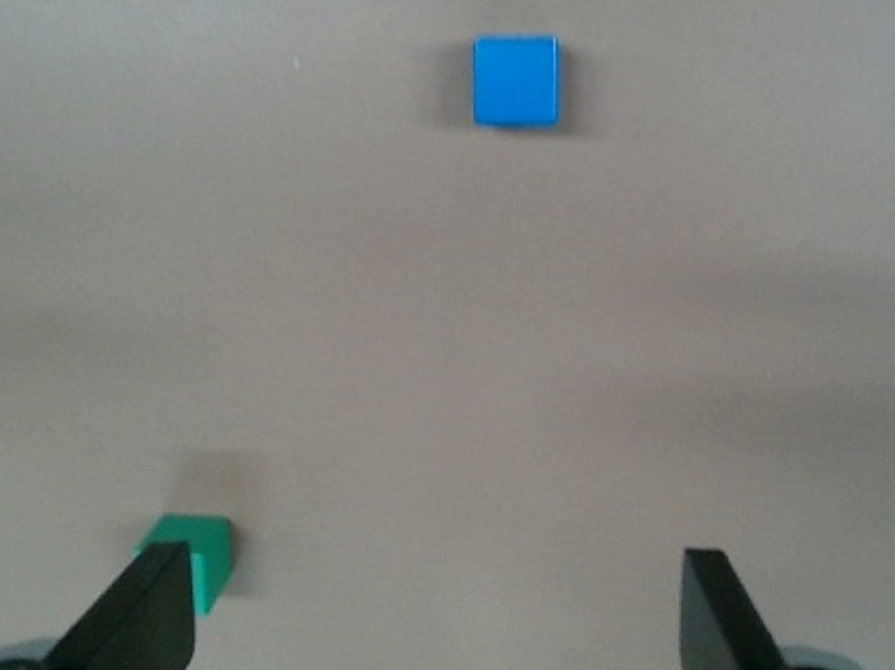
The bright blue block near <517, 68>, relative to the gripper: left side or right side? right
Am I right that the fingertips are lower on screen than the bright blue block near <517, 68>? yes
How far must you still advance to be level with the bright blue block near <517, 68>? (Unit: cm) 34 centimetres
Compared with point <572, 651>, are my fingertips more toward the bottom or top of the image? top
